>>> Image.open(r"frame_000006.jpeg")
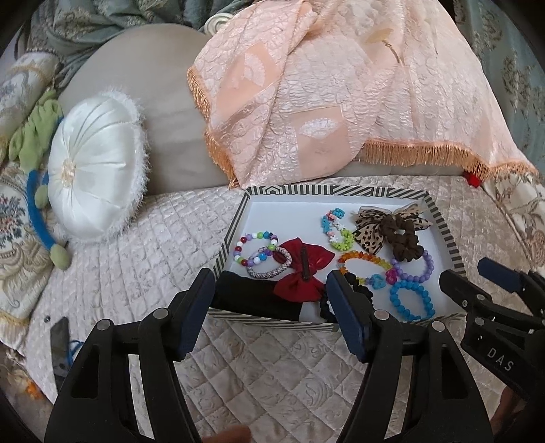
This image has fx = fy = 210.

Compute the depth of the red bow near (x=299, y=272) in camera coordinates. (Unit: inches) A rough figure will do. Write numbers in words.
Ten inches
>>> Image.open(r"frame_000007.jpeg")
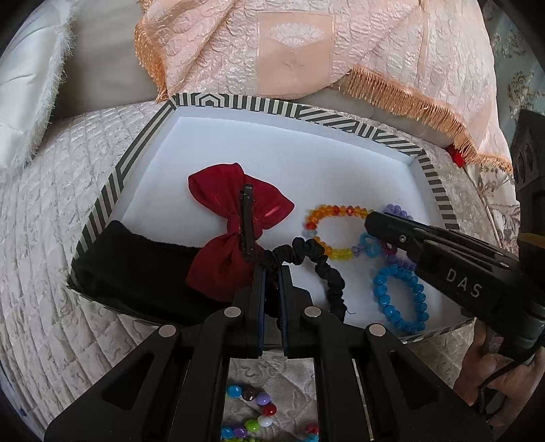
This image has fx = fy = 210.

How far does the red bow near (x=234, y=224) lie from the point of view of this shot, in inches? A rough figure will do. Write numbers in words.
Five inches
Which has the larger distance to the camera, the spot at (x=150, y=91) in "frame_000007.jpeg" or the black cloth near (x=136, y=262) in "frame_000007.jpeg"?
The spot at (x=150, y=91) in "frame_000007.jpeg"
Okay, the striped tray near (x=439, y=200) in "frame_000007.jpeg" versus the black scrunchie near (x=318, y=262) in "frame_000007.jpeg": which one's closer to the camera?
The black scrunchie
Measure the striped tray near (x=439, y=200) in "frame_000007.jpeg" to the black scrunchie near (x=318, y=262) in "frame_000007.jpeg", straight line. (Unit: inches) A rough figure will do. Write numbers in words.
Seven inches
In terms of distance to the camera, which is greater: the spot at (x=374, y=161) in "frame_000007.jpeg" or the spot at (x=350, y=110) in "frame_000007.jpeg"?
The spot at (x=350, y=110) in "frame_000007.jpeg"
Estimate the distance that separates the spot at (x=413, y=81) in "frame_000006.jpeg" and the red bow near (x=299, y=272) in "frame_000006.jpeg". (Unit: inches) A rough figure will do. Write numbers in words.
Sixteen inches
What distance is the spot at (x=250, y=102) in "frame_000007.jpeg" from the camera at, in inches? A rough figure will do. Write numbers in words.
Eight inches
